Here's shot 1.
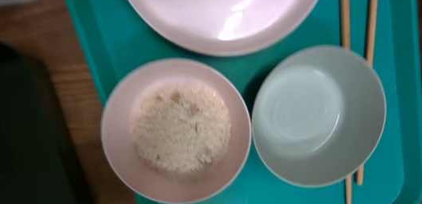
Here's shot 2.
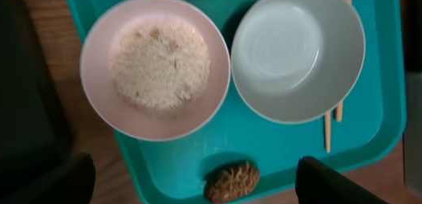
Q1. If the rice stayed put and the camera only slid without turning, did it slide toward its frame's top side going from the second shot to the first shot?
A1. yes

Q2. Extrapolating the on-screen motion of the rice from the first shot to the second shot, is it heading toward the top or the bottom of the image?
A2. the top

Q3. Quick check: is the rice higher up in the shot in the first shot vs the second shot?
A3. no

